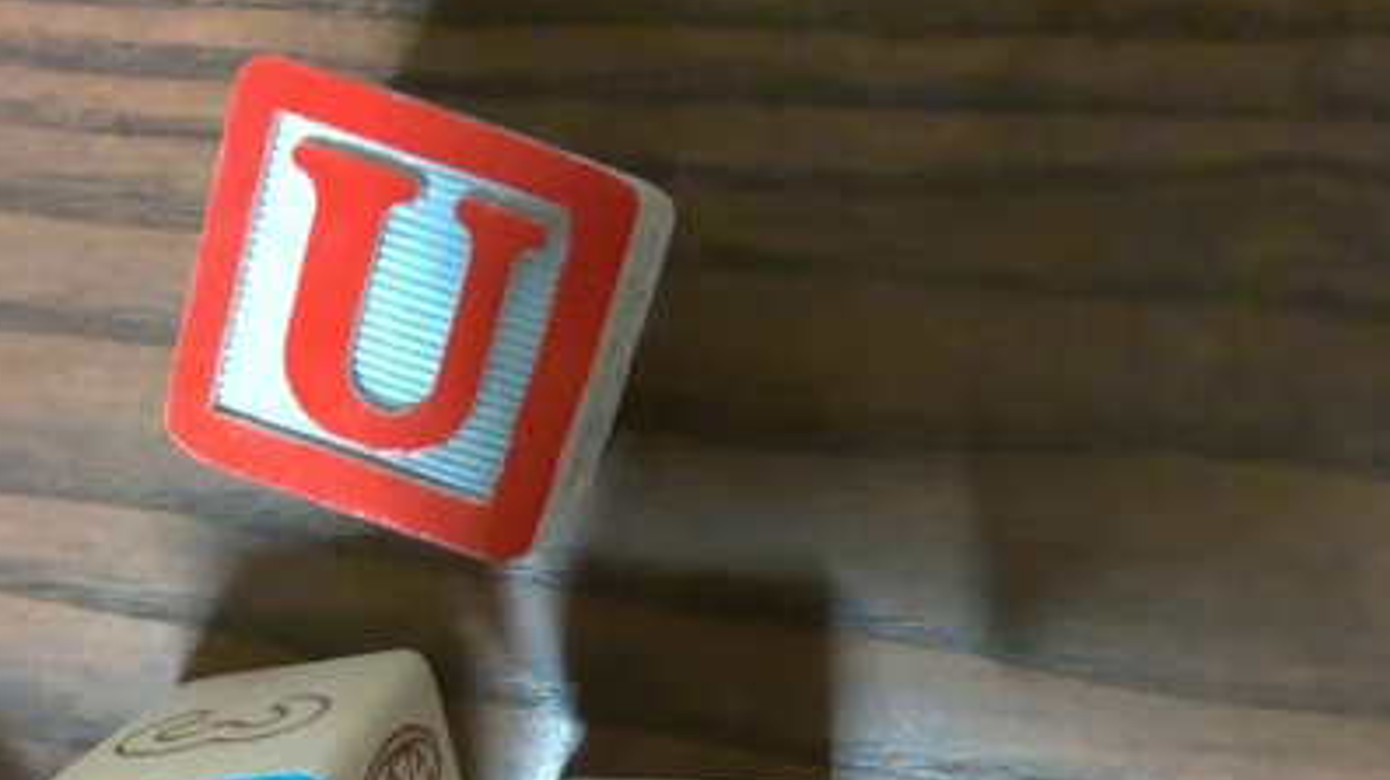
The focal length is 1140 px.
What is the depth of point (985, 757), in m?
0.120
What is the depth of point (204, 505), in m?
0.119
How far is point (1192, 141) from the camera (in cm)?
10.4
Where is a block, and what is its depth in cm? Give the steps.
Pixel: (432, 253)
Endpoints: (337, 509), (467, 121)
Apparent size = sqrt((467 - 337)**2 + (509 - 121)**2) = 409 px
Physical size ~ 3.0 cm
Distance = focal length * physical size / apparent size = 1140 * 3.0 / 409 = 8.4 cm
